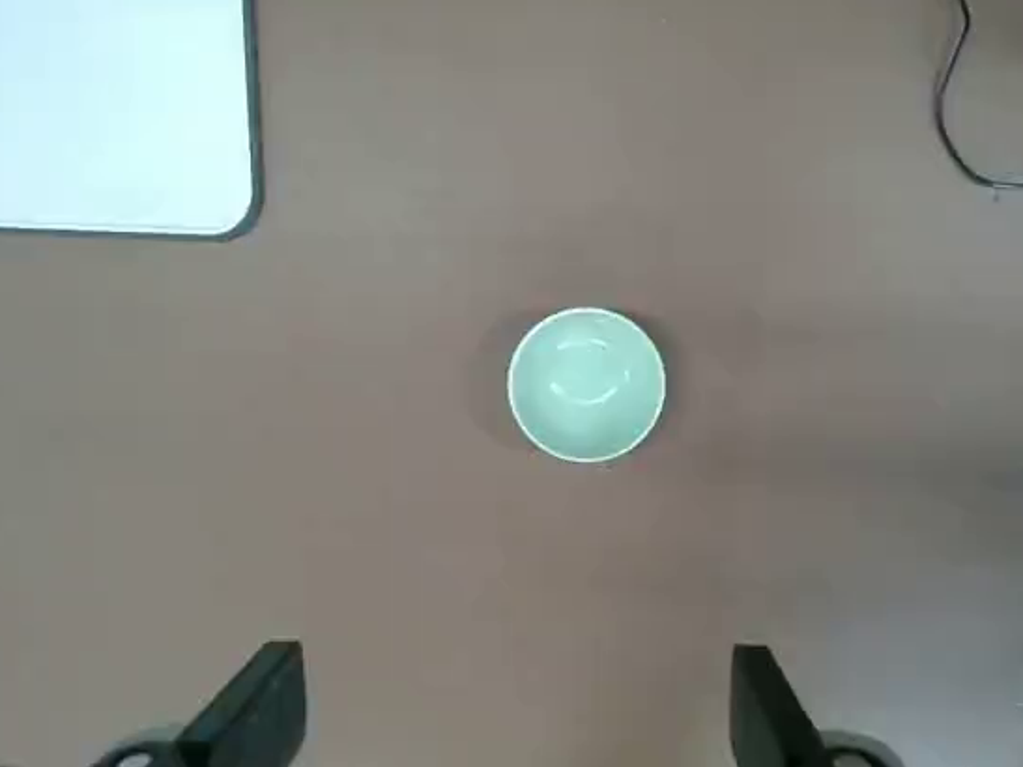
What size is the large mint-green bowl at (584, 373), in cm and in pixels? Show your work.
Physical span ≈ 12.3 cm
Edges: (507, 385), (664, 385)
Apparent span = 664 − 507 = 157 px
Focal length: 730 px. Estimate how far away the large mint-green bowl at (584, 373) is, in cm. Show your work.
Distance from the camera = focal length × physical span / apparent span = 730 × 12.3 / 157 = 57.2 cm
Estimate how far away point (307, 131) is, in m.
0.58
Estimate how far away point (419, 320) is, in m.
0.61
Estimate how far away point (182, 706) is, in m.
0.70
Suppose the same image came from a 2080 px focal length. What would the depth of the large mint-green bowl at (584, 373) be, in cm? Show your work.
Distance from the camera = focal length × physical span / apparent span = 2080 × 12.3 / 157 = 163.0 cm
